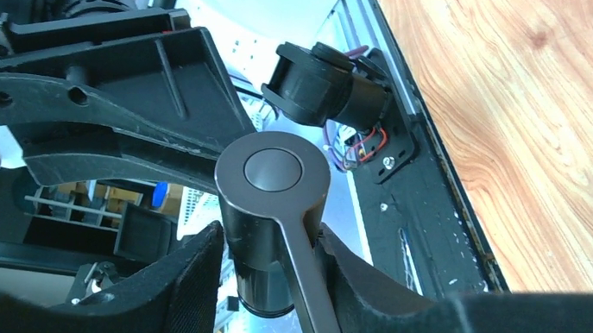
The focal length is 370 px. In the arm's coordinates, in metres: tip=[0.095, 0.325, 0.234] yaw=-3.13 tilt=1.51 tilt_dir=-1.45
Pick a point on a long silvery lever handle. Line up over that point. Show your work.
Long silvery lever handle: pixel (273, 174)
Going straight down, the gripper lands at: (571, 305)
Gap right in the image ≈ 0.045 m (measured parallel to the ground, though from here the point appears left of the landing spot)
Gap up in the image ≈ -0.008 m (measured parallel to the ground, though from here the point appears above the landing spot)
Image right, in the arm's axes = (cos(yaw), sin(yaw)) = (cos(-3.13), sin(-3.13)) = (-1.000, -0.012)
Image up, in the arm's axes = (-sin(yaw), cos(yaw)) = (0.012, -1.000)
Move = gap right × image right + gap up × image up = 0.045 × (-1.000, -0.012) + (-0.008) × (0.012, -1.000) = (-0.045, 0.007) m
Goal = tip + move = (0.095, 0.325) + (-0.045, 0.007) = (0.050, 0.332) m
Distance to move = √((-0.045)² + 0.007²) = 0.046 m
Lined up before moving (within 0.02 m)? 0.046 ≥ 0.02, so no
